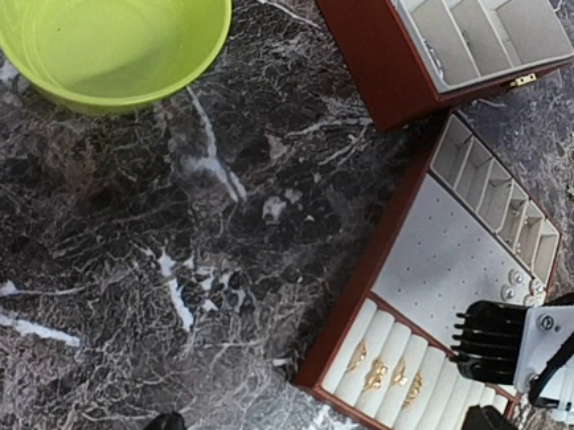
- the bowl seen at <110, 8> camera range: 8.4 inches
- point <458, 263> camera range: 10.7 inches
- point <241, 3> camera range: 10.5 inches
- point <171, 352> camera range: 8.2 inches
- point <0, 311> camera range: 7.0 inches
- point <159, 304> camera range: 8.3 inches
